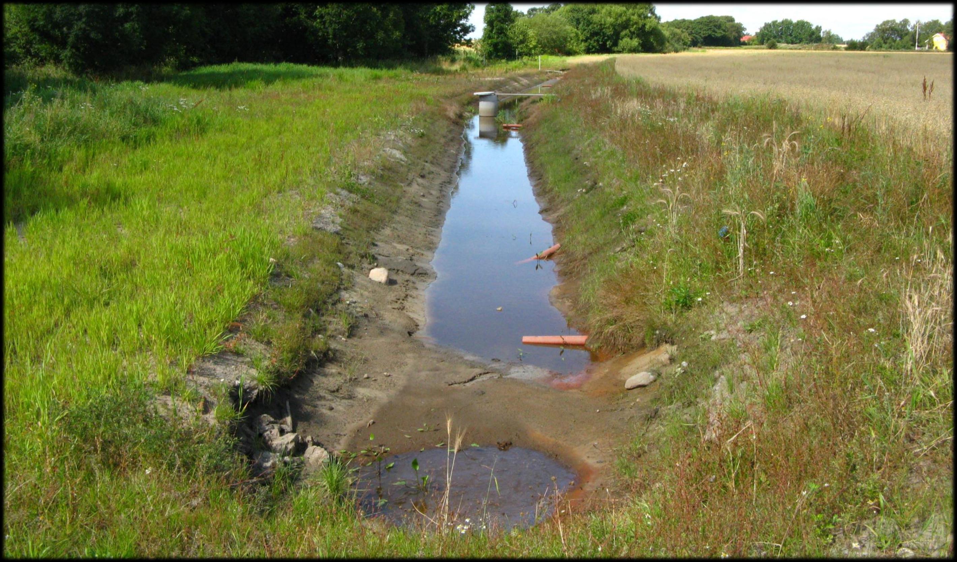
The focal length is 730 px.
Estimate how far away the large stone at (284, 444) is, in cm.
586.3
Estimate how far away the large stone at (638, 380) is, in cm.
726.2
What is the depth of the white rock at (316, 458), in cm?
592.2
